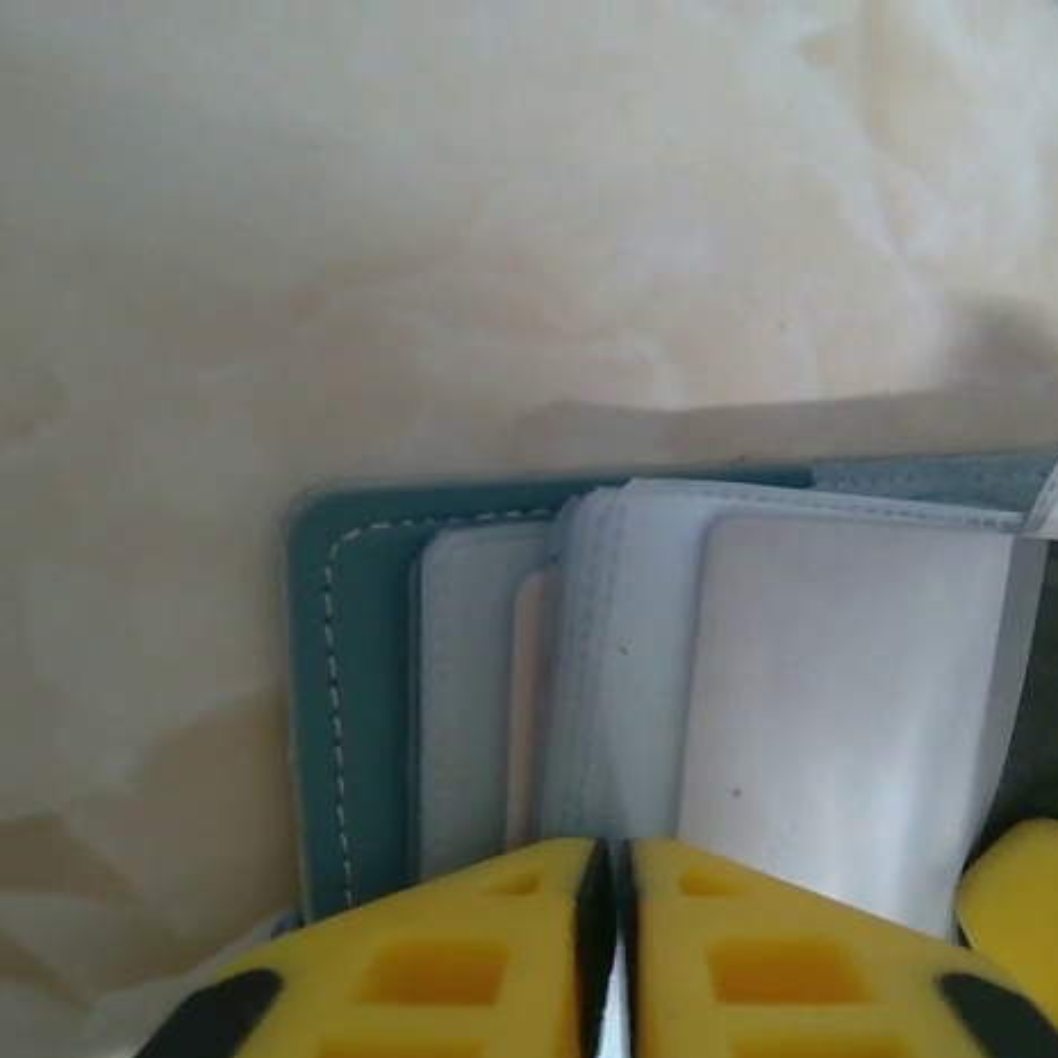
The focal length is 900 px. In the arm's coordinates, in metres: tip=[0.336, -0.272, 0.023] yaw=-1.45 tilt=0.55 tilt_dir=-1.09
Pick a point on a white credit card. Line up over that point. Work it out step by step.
White credit card: at (845, 706)
Going straight down, the gripper lands at: (565, 832)
Offset right in the image ≈ 0.024 m
Offset up in the image ≈ 0.017 m
Image right, in the arm's axes = (cos(yaw), sin(yaw)) = (cos(-1.45), sin(-1.45)) = (0.121, -0.993)
Image up, in the arm's axes = (-sin(yaw), cos(yaw)) = (0.993, 0.121)
Move = offset right × image right + offset up × image up = 0.024 × (0.121, -0.993) + 0.017 × (0.993, 0.121) = (0.020, -0.022) m
Target = tip + move = (0.336, -0.272) + (0.020, -0.022) = (0.356, -0.294) m
Length of the move = √(0.020² + (-0.022)²) = 0.030 m
Lined up before the move (within 0.02 m)? 0.030 ≥ 0.02, so no
